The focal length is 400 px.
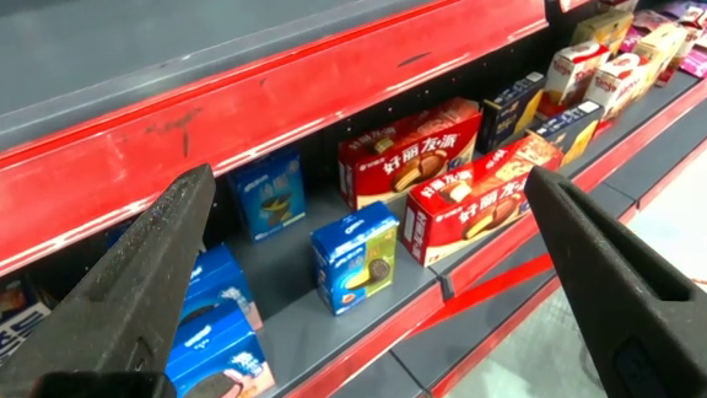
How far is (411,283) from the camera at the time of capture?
1.851ft

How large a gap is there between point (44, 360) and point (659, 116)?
99.9 centimetres

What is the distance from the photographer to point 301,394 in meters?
0.47

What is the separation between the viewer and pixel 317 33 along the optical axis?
20.2 centimetres

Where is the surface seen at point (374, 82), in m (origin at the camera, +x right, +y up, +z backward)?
(0.011, 0.064, -0.225)

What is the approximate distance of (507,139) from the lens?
2.485 feet

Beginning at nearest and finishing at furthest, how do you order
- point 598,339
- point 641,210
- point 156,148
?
point 598,339
point 156,148
point 641,210

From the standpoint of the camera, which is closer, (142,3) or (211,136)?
(211,136)

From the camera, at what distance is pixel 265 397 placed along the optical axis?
0.46 m

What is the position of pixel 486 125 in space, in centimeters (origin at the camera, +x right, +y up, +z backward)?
(22.3, 12.4, -70.1)

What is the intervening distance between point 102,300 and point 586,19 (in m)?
1.04

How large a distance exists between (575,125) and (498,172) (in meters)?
0.20

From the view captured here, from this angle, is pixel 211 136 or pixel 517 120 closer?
pixel 211 136

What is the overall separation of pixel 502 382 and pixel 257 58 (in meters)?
0.98

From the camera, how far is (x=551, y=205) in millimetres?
115

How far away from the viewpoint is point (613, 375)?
0.294ft

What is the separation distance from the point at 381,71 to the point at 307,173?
442mm

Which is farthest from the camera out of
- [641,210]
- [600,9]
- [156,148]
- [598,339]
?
[641,210]

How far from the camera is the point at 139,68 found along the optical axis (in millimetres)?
174

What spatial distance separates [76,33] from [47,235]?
11.0 centimetres

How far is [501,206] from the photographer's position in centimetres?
57.9

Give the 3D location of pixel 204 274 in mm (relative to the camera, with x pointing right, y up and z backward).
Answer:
(-160, -81, -423)

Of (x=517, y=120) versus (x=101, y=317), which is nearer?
(x=101, y=317)
